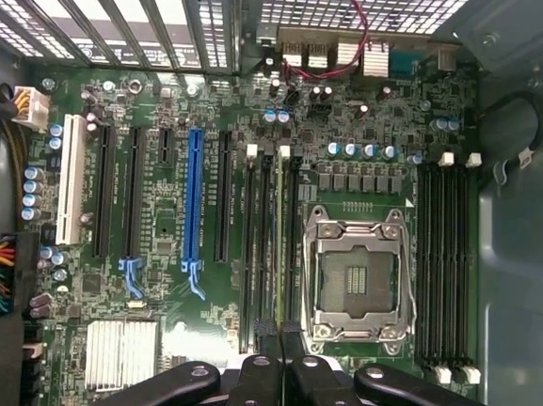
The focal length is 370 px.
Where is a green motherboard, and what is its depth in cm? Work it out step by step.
Position in the image: (224, 184)
Edge pixels: (41, 241), (475, 241)
Span in the image = 475 - 41 = 434 px
True span ≈ 30.7 cm
Depth = focal length · true span / span in the image = 370 · 30.7 / 434 = 26.2 cm
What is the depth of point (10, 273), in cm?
22.9
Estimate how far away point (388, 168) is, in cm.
27.1
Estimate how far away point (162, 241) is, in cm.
25.9
